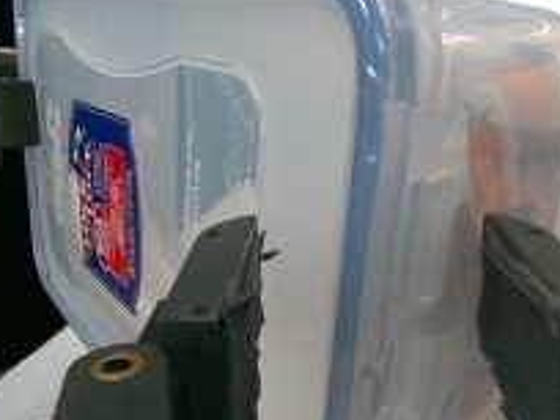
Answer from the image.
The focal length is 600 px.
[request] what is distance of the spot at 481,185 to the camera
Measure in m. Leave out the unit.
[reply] 0.097
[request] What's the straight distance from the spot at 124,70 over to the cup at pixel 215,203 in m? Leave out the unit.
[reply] no cup in this image
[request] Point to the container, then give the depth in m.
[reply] 193,108, 0.147 m
